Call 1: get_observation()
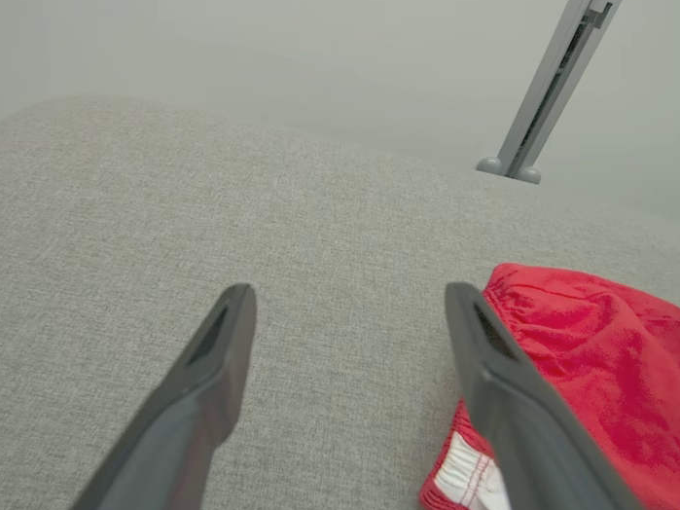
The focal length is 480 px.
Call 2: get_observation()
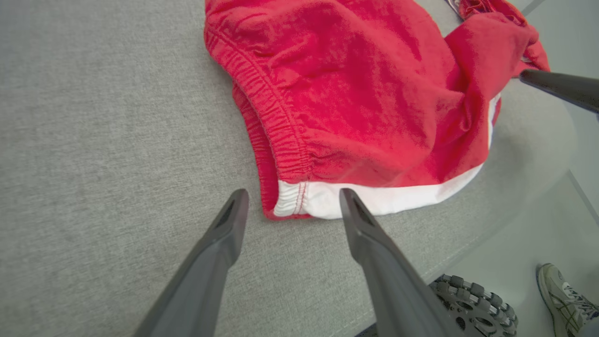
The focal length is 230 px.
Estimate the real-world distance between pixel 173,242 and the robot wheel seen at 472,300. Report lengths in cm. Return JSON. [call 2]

{"result_cm": 50.0}

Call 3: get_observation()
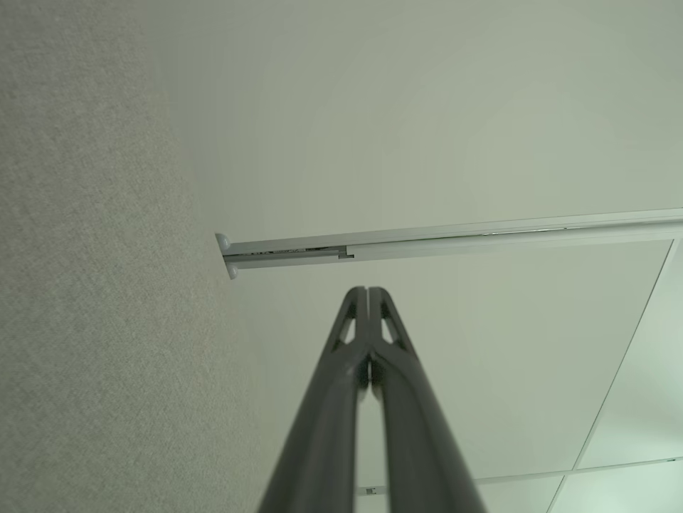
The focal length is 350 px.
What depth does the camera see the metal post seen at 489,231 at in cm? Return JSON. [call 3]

{"result_cm": 74.0}

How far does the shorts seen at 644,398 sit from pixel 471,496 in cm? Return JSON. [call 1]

{"result_cm": 8.9}

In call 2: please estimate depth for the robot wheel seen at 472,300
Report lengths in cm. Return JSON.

{"result_cm": 39.6}

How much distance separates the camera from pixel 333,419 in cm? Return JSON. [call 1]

{"result_cm": 22.3}

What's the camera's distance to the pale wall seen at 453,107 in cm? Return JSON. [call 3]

{"result_cm": 62.4}

